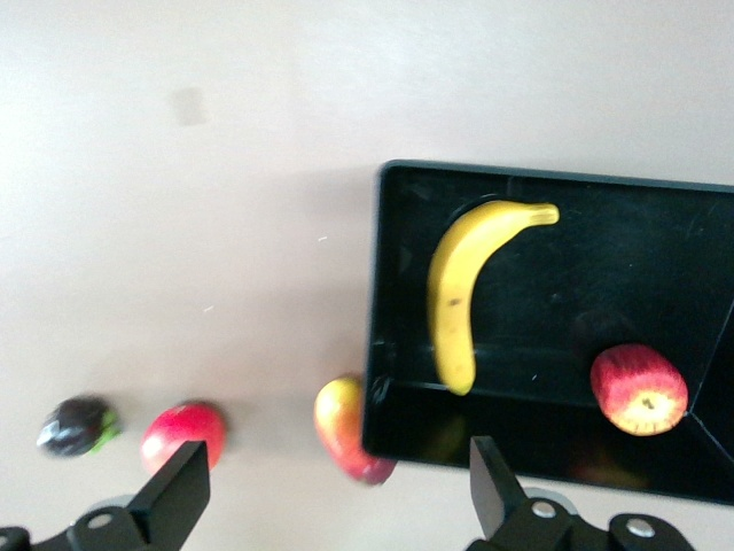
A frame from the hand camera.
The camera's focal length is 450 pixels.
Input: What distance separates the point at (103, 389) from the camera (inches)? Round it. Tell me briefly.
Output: 20in or so.
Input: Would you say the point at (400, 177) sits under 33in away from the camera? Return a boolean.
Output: True
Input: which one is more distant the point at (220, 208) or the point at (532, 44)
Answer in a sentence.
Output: The point at (220, 208) is more distant.
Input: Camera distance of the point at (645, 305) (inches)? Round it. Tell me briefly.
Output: About 16in.
